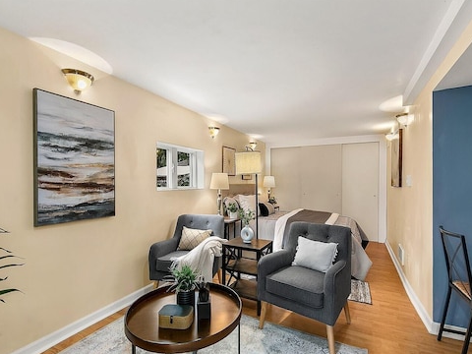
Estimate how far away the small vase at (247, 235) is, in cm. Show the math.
Edges: (247, 224), (247, 243)
Physical size ≈ 21.0 cm
Size in the image = 243 - 224 = 19 px
Focal length ≈ 260 px
Depth = focal length · physical size / size in the image = 260 · 21.0 / 19 = 287.4 cm
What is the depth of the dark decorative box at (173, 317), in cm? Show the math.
Edges: (158, 316), (194, 316)
Physical size ≈ 20.0 cm
Size in the image = 194 - 158 = 36 px
Depth = focal length · physical size / size in the image = 260 · 20.0 / 36 = 144.4 cm
